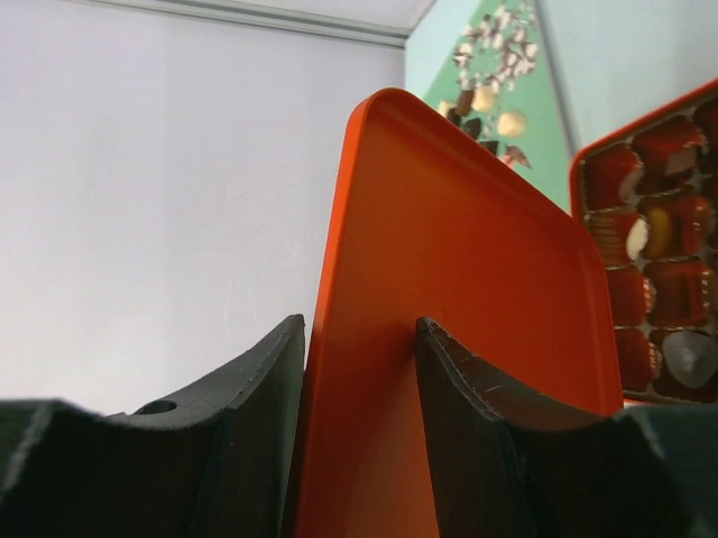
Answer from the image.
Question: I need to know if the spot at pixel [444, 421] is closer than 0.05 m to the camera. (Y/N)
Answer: N

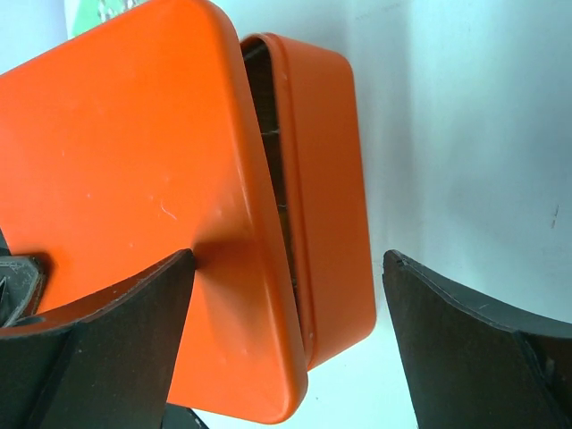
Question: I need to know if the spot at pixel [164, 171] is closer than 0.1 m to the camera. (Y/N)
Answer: N

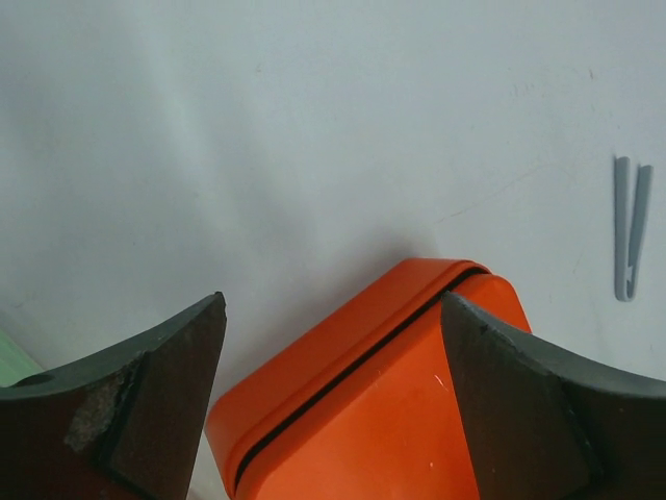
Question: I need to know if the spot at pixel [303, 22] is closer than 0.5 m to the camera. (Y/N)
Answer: Y

